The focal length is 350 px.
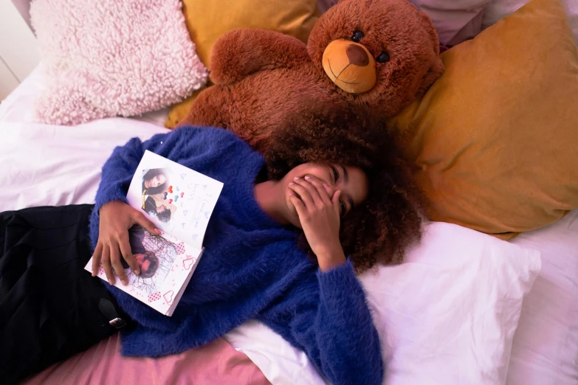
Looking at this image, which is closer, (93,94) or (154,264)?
(154,264)

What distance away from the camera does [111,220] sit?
785 millimetres

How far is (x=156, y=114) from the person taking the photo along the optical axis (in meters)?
1.16

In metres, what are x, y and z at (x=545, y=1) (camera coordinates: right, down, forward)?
(0.60, -0.44, 0.82)

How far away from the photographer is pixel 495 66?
32.3 inches

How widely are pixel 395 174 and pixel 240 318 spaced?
52 centimetres

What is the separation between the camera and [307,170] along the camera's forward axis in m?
0.86

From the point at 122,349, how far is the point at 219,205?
1.28ft

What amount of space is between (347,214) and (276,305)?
11.5 inches

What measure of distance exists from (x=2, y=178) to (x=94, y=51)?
1.42 ft

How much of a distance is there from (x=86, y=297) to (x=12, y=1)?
104 cm

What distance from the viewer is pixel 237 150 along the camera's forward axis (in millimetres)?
947

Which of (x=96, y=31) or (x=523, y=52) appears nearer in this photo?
(x=523, y=52)

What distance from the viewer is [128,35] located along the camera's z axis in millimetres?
1039

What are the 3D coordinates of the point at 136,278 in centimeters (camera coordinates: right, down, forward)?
(-33, 18, 76)

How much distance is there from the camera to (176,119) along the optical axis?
1122 millimetres

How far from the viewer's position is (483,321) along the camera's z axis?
0.72 metres

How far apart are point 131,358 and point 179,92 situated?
2.39 ft

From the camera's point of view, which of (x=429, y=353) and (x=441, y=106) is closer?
(x=429, y=353)

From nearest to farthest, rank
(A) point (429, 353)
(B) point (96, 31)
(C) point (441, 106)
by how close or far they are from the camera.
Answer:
(A) point (429, 353)
(C) point (441, 106)
(B) point (96, 31)

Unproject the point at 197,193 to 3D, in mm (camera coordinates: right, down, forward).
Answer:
(-195, 2, 757)

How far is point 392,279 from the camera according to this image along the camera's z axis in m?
0.82

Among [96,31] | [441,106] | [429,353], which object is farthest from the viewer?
[96,31]
